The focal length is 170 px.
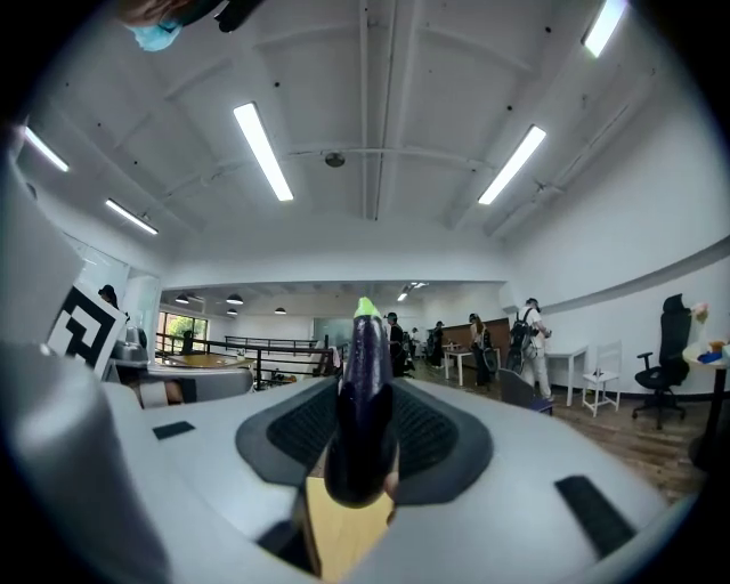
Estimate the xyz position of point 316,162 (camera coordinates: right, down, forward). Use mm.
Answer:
(-771, -1944, 2142)

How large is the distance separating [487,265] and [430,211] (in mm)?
1613

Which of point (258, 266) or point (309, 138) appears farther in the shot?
point (258, 266)

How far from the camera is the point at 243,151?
1765 millimetres

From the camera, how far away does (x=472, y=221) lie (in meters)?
3.161

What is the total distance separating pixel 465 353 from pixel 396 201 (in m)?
3.601

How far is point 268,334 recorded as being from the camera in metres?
5.695

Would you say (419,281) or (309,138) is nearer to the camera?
(309,138)

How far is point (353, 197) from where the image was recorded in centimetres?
289.5

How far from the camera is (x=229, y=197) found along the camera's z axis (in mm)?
2596

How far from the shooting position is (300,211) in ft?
10.472

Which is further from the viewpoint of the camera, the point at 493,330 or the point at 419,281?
the point at 493,330

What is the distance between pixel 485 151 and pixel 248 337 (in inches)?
322.14

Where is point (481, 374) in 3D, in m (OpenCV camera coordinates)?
(2.478, 1.786, 3.151)

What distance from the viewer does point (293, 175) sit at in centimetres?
233.0

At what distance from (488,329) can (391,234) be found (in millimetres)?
3553

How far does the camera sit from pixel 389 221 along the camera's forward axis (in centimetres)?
325.5
